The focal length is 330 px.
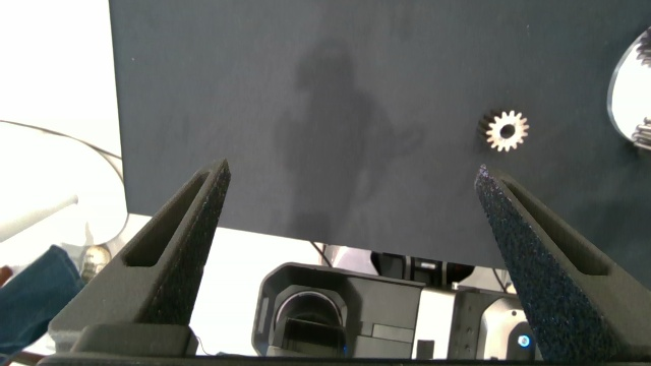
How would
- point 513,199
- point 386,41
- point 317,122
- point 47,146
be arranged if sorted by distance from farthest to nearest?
point 47,146 > point 317,122 > point 386,41 > point 513,199

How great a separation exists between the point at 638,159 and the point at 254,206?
438mm

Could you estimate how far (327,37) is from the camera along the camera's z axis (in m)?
0.329

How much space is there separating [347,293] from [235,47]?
35.1 cm

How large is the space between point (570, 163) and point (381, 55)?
0.805 feet

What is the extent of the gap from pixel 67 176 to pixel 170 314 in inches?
57.00

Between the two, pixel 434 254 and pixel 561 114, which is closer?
pixel 561 114

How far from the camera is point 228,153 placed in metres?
0.376

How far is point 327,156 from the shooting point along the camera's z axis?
1.228ft

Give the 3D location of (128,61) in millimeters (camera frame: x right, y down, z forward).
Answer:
(-206, -127, 343)

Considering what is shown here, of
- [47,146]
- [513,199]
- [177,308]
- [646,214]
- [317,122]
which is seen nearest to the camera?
[177,308]

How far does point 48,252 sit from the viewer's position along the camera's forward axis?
1.134 meters

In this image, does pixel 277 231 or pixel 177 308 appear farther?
pixel 277 231

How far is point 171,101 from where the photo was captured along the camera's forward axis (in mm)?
357

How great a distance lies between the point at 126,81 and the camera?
1.152 feet

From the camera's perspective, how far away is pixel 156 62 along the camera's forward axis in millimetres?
343

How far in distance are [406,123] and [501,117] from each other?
9.4 cm

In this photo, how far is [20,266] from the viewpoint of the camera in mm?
1355

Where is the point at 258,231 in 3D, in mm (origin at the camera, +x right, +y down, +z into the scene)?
(-83, 61, 412)

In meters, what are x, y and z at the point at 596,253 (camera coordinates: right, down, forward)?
(0.069, 0.018, 0.083)

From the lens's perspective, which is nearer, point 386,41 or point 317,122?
point 386,41

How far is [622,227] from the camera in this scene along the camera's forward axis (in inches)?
15.51

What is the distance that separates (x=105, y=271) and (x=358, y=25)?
31.7 cm
